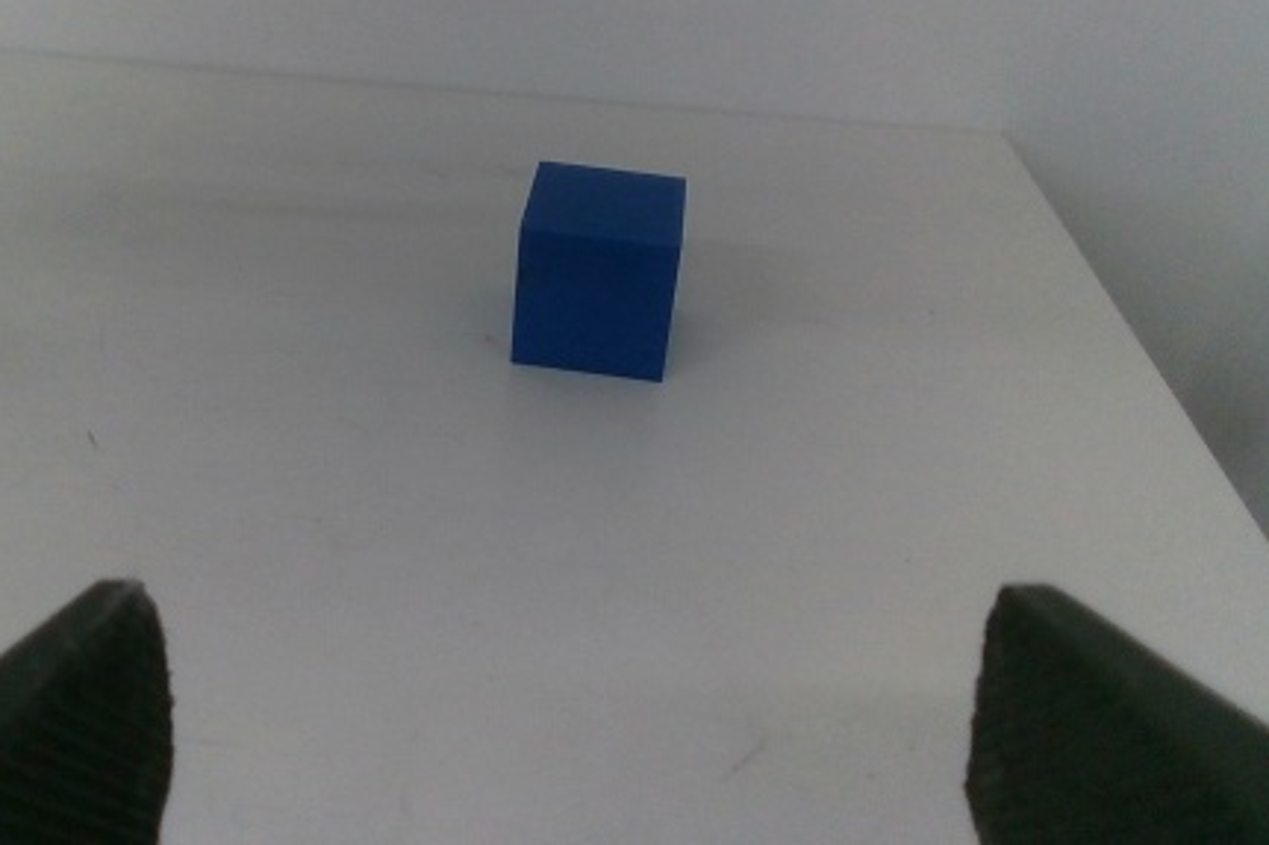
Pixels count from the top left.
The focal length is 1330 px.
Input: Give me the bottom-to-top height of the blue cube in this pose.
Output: 5.0 centimetres
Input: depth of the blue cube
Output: 41.7 centimetres
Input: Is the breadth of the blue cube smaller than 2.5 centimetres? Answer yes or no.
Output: no
